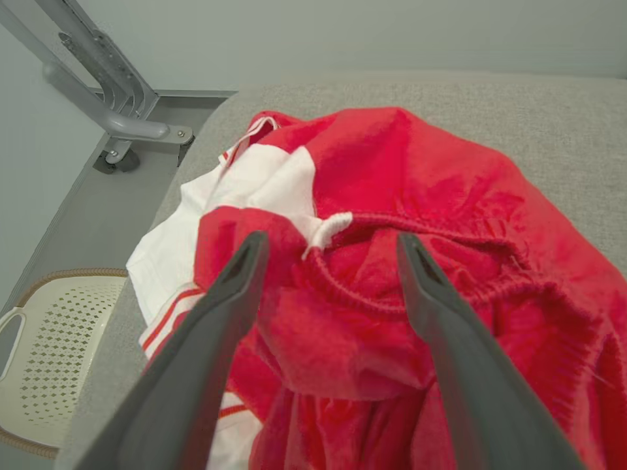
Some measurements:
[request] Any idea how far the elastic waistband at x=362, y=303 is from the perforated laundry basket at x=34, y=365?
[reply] 26.4in
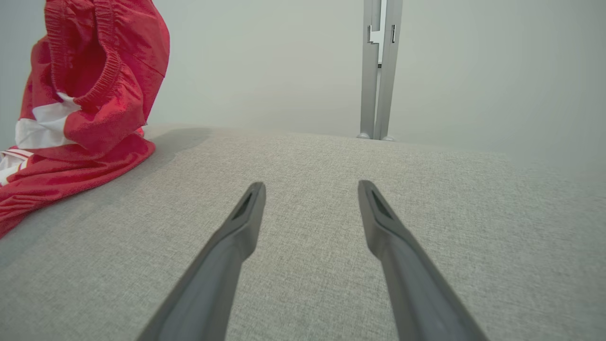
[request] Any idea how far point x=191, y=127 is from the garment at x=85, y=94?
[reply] 8.5in
